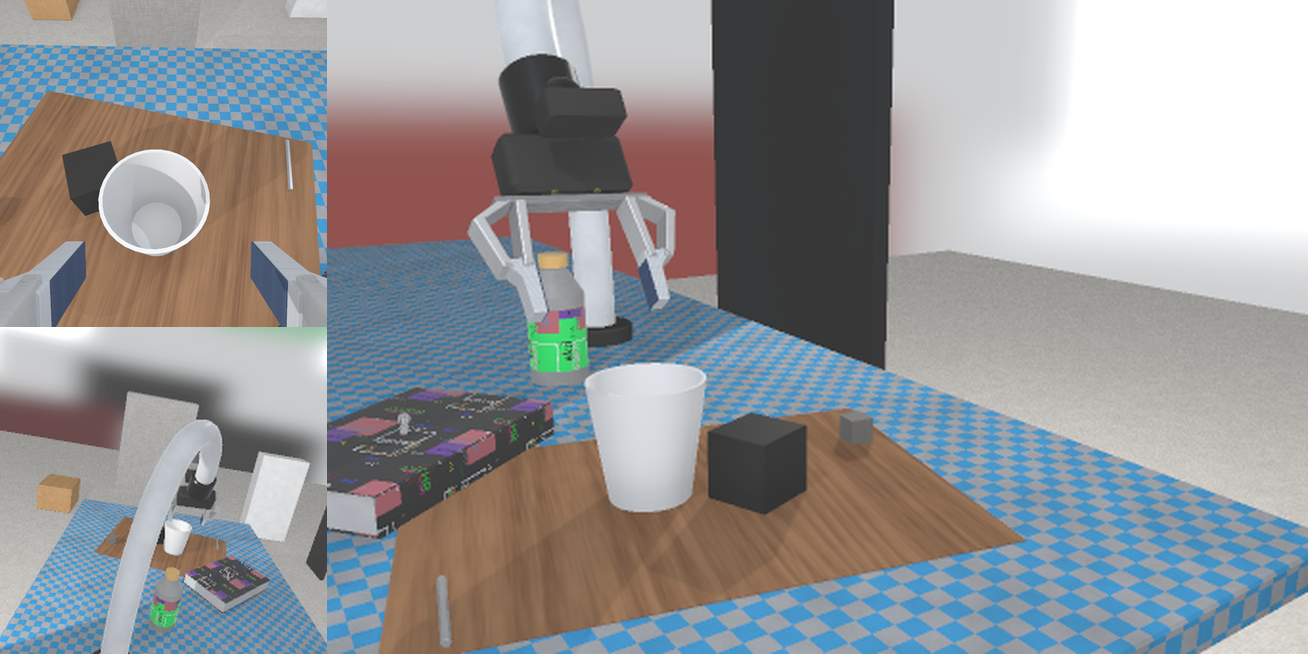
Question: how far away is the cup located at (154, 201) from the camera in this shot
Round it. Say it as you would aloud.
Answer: twenty-seven centimetres

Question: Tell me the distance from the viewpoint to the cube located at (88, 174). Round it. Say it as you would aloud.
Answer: twenty-four centimetres

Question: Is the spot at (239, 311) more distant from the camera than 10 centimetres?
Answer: yes

